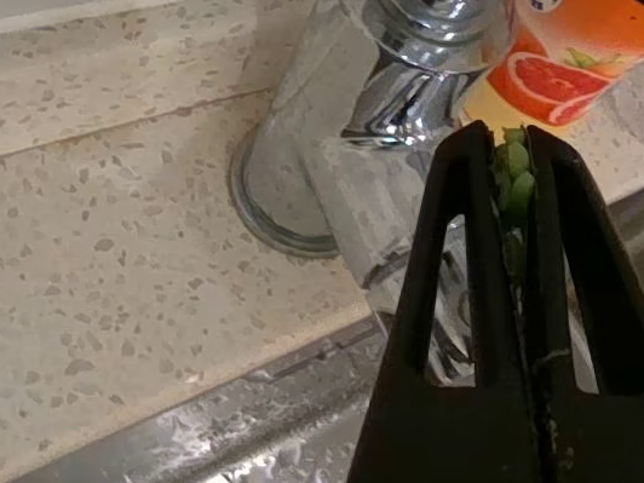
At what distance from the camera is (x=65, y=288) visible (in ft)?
0.82

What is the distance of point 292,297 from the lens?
0.26 m

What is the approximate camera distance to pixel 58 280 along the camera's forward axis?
24.9cm

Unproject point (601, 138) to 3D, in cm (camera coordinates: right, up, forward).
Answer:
(11.5, 4.2, 30.9)

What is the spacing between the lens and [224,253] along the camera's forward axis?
0.27m

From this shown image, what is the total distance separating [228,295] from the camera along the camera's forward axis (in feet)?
0.85

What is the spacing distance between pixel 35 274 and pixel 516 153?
0.17 meters

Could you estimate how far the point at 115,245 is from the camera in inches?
10.07

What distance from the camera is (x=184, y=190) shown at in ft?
0.87

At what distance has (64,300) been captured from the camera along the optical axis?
24.8cm

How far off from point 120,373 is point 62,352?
17mm

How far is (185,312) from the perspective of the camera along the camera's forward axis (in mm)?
256

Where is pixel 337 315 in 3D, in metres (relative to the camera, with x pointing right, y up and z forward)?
(0.006, -0.024, 0.260)

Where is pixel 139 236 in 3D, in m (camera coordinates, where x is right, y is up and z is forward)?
(-0.056, 0.002, 0.258)
